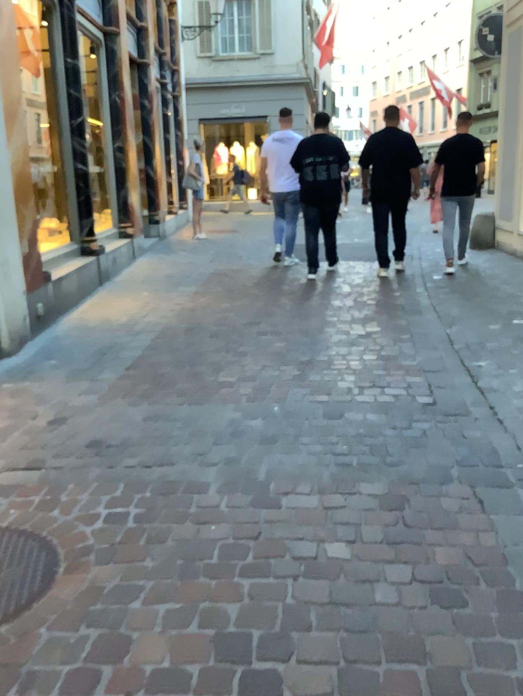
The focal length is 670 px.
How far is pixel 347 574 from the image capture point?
203 centimetres

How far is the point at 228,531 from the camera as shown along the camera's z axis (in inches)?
91.0

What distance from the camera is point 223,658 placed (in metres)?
1.70

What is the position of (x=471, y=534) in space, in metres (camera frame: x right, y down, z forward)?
(0.71, 0.63, 2.25)

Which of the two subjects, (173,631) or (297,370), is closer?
(173,631)

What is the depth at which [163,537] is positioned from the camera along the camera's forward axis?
90.3 inches

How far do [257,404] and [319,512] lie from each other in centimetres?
120

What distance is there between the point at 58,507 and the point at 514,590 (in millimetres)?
1647

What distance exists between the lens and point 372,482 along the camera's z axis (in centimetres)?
265

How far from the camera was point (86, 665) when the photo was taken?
1.71m

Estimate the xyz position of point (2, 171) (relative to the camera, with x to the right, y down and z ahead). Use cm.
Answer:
(-172, -117, 442)

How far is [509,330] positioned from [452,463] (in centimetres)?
228

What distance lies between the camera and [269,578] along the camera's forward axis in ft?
6.66

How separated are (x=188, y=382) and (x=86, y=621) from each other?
84.7 inches

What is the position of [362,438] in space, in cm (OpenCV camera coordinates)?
(47, 42, 308)

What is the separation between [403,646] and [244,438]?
1.50 meters

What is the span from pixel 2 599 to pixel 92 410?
63.8 inches

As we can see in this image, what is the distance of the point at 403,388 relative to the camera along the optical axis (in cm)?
371

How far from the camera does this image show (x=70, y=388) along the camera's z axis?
12.9ft
